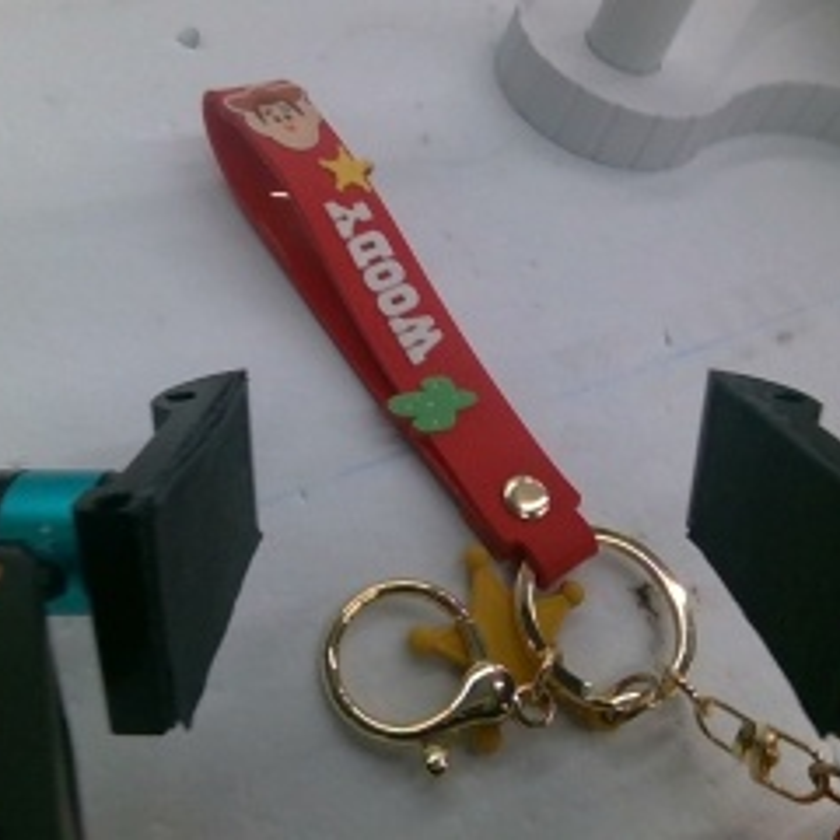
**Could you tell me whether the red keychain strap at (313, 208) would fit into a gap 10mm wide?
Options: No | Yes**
No

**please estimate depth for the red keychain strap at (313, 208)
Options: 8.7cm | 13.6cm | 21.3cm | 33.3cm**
13.6cm

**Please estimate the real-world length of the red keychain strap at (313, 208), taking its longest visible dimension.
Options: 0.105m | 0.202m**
0.105m

